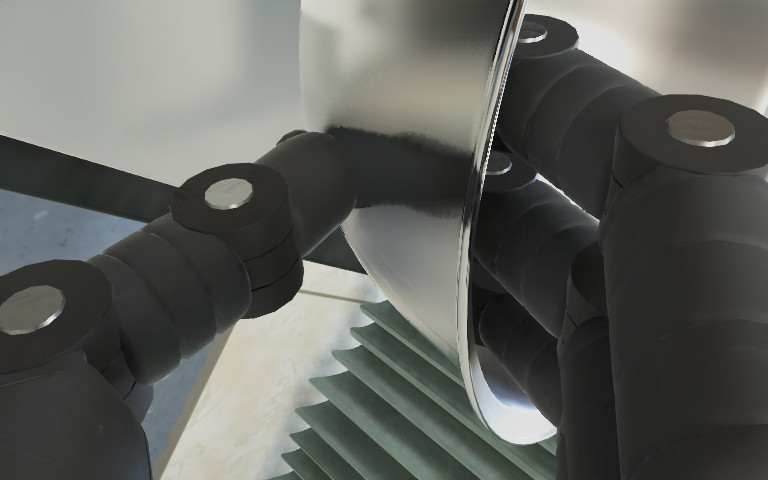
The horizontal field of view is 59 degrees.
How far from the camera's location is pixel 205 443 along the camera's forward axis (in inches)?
33.73

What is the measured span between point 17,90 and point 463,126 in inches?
5.42

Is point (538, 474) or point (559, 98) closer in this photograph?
point (559, 98)

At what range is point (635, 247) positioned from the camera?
0.218 ft

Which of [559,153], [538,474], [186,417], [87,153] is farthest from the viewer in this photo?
[186,417]

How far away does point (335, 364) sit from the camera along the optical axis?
0.984 meters

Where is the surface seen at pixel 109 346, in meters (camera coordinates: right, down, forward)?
(-0.037, 0.014, 0.091)

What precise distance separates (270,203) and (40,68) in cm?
11.0

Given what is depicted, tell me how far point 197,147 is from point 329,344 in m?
0.748

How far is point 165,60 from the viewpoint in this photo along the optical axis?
0.668 feet

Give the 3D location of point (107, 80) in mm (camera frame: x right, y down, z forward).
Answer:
(-79, -46, 194)

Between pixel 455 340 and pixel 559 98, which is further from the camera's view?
pixel 455 340

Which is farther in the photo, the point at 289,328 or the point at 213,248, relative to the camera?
the point at 289,328

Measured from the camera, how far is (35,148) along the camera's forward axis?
20.6cm

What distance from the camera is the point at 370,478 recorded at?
844mm

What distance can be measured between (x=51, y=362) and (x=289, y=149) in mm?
54

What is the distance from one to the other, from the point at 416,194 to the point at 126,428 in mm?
55

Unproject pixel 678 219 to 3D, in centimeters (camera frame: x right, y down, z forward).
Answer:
(2.8, -0.2, 6.5)

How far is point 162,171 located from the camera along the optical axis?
220 mm

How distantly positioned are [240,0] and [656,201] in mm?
176

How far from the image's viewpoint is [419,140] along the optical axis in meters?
0.104

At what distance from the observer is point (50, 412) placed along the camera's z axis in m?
0.077

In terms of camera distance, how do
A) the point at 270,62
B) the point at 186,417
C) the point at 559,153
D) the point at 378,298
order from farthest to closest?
the point at 378,298 > the point at 186,417 > the point at 270,62 > the point at 559,153
